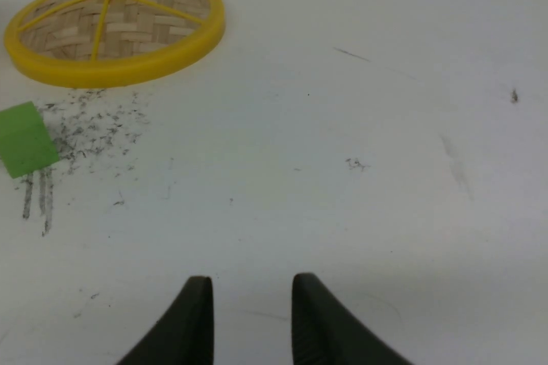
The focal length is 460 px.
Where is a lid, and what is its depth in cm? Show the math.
Location: (115, 44)
Endpoints: (3, 43), (218, 43)
Apparent size = 218 - 3 = 215 px
Real size ~ 20.3 cm
Depth = focal length * real size / apparent size = 460 * 20.3 / 215 = 43.4 cm
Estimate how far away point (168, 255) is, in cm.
26.7
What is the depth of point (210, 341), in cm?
10.9
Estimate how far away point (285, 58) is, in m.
0.418
